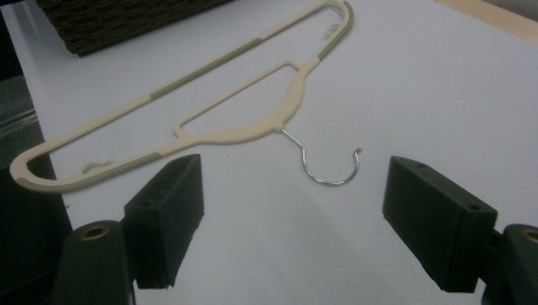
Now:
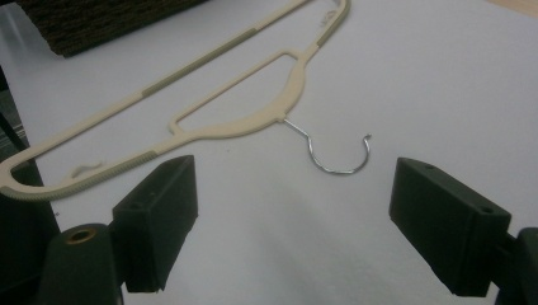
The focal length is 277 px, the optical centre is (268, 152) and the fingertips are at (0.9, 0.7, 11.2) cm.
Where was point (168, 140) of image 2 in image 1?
[172, 143]
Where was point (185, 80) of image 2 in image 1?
[191, 86]
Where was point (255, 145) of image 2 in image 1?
[253, 152]
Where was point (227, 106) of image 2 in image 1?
[229, 113]
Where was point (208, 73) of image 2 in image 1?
[213, 79]
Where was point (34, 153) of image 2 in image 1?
[49, 148]
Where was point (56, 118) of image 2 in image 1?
[69, 116]
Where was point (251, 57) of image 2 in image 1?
[255, 67]
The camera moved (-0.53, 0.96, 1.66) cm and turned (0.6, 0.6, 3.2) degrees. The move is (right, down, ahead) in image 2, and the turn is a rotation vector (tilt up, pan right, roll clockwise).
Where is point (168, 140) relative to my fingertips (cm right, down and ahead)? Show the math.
In image 1: (172, 143)
Lens distortion: small
With the camera's turn undone = (172, 143) rotated by (-0.6, -0.6, -3.2) degrees = (168, 151)
Disparity in y = 151 - 140 = 11 px
Pixels from centre = 151 - 152 = -1 px
Depth = (focal length * move down - pixels from centre * move ahead) / disparity = (277 * 0.96 - (-1) * 1.66) / 11 = (265.92 - (-1.66)) / 11 = 267.58 / 11 = 24.3 cm
Right of the camera = (x - centre x) * depth / focal length = (168 - 268) * 24.3 / 277 = -8.8 cm
Down from the camera = (y - centre y) * depth / focal length = (140 - 152) * 24.3 / 277 = -1.1 cm
From the fingertips = (right, down, depth) - fingertips = (-8.8, -1.1, 24.3) - (0.9, 0.7, 11.2) = (-9.7, -1.8, 13.1) cm
Would closing now pinch that exact spot? no
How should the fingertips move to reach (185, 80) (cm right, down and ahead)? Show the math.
In image 1: (191, 86)
Lens distortion: small
With the camera's turn undone = (191, 86) rotated by (-0.6, -0.6, -3.2) degrees = (185, 93)
Disparity in y = 93 - 80 = 13 px
Pixels from centre = 93 - 152 = -59 px
Depth = (focal length * move down - pixels from centre * move ahead) / disparity = (277 * 0.96 - (-59) * 1.66) / 13 = (265.92 - (-97.94)) / 13 = 363.86 / 13 = 28.0 cm
Right of the camera = (x - centre x) * depth / focal length = (185 - 268) * 28.0 / 277 = -8.4 cm
Down from the camera = (y - centre y) * depth / focal length = (80 - 152) * 28.0 / 277 = -7.3 cm
From the fingertips = (right, down, depth) - fingertips = (-8.4, -7.3, 28.0) - (0.9, 0.7, 11.2) = (-9.3, -8.0, 16.8) cm
Would closing now pinch that exact spot? no
